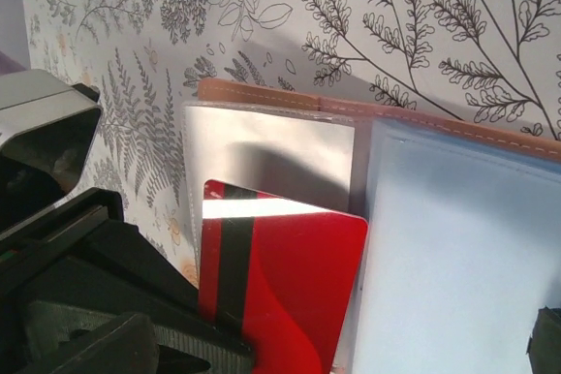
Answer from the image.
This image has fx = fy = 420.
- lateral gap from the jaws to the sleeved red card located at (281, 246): 2.2 cm to the left
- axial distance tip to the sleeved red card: 4.3 cm
